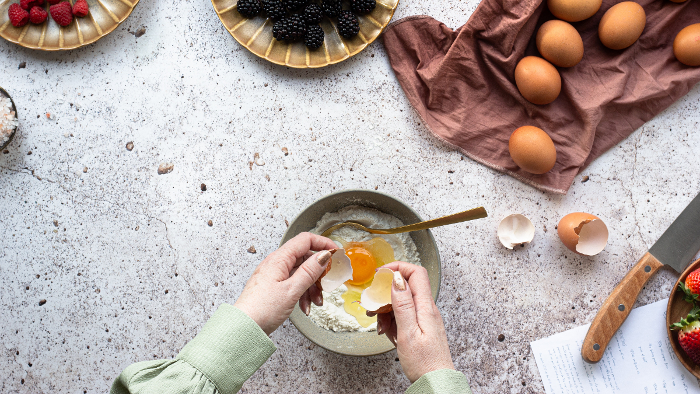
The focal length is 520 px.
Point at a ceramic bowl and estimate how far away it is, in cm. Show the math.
Location: (385, 206)
Opposite edges: (340, 352), (378, 191)
Span in pixels = √((378 - 340)² + (352 - 191)²) = 165 px
Physical span ≈ 17.8 cm
Distance from the camera = focal length · physical span / span in pixels = 520 · 17.8 / 165 = 56.1 cm
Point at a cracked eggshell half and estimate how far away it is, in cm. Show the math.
Location: (583, 233)
Opposite edges: (559, 223), (606, 243)
Span in pixels = √((606 - 559)² + (243 - 223)²) = 51 px
Physical span ≈ 5.9 cm
Distance from the camera = focal length · physical span / span in pixels = 520 · 5.9 / 51 = 60.2 cm
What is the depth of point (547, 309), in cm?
61.7
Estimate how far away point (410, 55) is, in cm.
62.6
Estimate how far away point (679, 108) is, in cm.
62.3
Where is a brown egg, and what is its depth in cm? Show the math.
Location: (532, 149)
Opposite edges: (514, 131), (550, 168)
Span in pixels = √((550 - 514)² + (168 - 131)²) = 52 px
Physical span ≈ 5.8 cm
Distance from the camera = focal length · physical span / span in pixels = 520 · 5.8 / 52 = 58.0 cm
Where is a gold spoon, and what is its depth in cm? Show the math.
Location: (417, 225)
Opposite edges: (322, 234), (487, 215)
Span in pixels = √((487 - 322)² + (234 - 215)²) = 166 px
Physical span ≈ 16.5 cm
Distance from the camera = focal length · physical span / span in pixels = 520 · 16.5 / 166 = 51.7 cm
